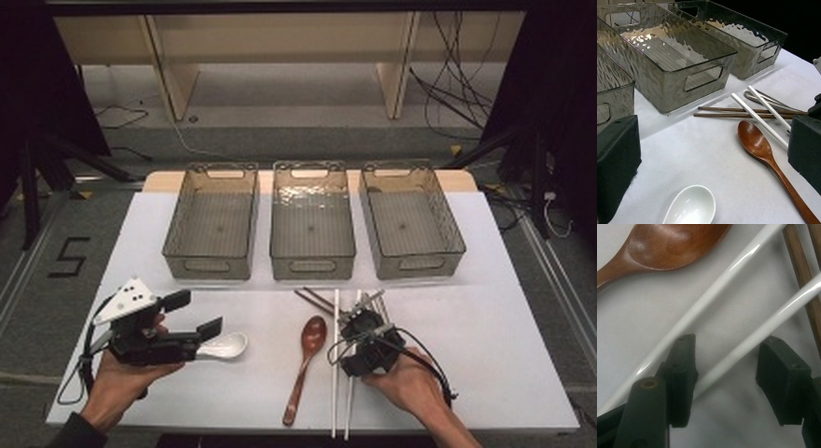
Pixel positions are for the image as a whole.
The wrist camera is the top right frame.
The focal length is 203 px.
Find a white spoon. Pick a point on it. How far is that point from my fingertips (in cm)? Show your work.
Where the fingertips would meet: pixel (715, 125), depth ≈ 11.4 cm
White spoon: pixel (689, 205), depth ≈ 20.4 cm
Ahead = object depth - fingertip depth = 20.4 - 11.4 = 9.0 cm
Right of the fingertips ≈ -1.8 cm
Down from the fingertips ≈ 8.7 cm
Total distance = √(ahead² + right² + down²) = √(9.0² + (-1.8)² + 8.7²) = 12.6 cm
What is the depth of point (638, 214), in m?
0.202
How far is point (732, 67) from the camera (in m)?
0.430
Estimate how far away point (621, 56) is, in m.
0.340
